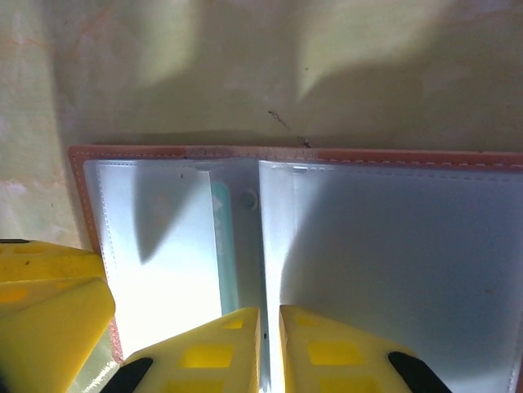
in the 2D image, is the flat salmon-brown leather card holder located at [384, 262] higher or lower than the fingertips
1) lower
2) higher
2)

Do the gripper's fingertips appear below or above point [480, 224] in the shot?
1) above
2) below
2)

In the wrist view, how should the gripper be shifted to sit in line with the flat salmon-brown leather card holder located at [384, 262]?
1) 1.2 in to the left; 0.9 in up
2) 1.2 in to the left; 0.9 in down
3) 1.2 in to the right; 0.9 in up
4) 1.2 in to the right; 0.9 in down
3)

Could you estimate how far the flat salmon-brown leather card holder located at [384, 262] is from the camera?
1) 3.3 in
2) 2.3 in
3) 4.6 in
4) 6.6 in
1)

